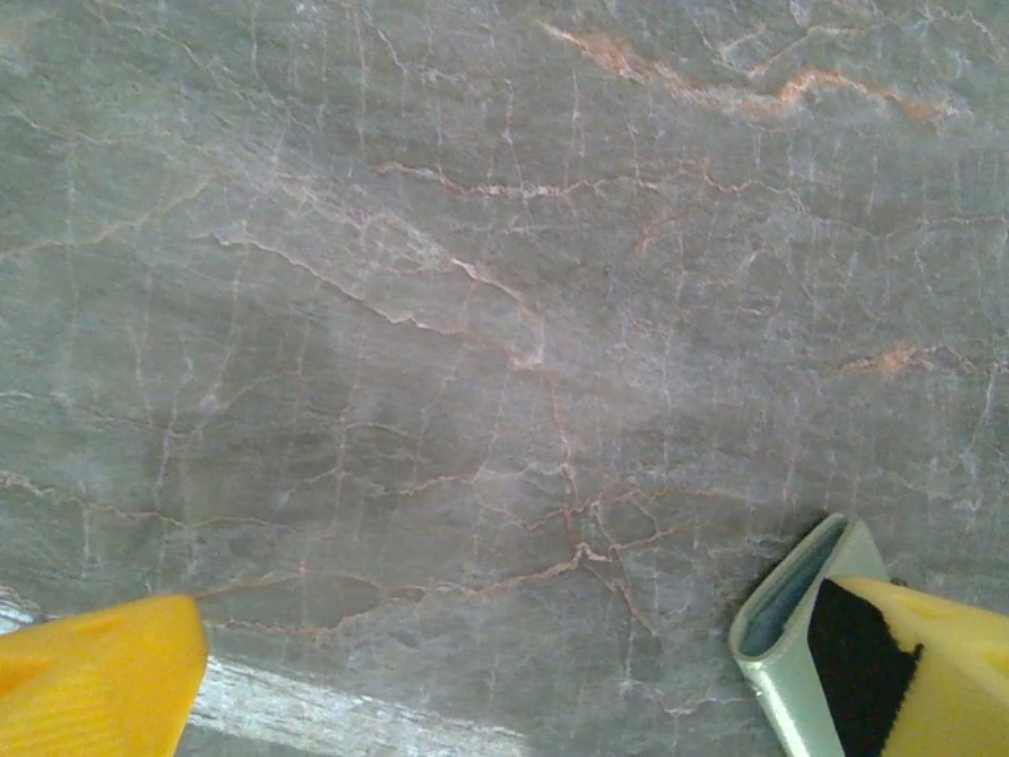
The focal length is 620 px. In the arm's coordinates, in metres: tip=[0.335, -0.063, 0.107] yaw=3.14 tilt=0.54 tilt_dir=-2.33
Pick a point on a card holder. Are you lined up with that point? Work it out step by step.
Card holder: at (768, 645)
Where the gripper would land: (383, 480)
Offset right in the image ≈ 0.132 m
Offset up in the image ≈ -0.071 m
Image right, in the arm's axes = (cos(yaw), sin(yaw)) = (cos(3.14), sin(3.14)) = (-1.000, 0.002)
Image up, in the arm's axes = (-sin(yaw), cos(yaw)) = (-0.002, -1.000)
Move = offset right × image right + offset up × image up = 0.132 × (-1.000, 0.002) + (-0.071) × (-0.002, -1.000) = (-0.132, 0.071) m
New position = tip + move = (0.335, -0.063) + (-0.132, 0.071) = (0.203, 0.008) m
Length of the move = √((-0.132)² + 0.071²) = 0.150 m
Lined up (within 0.02 m)? 0.150 ≥ 0.02, so no
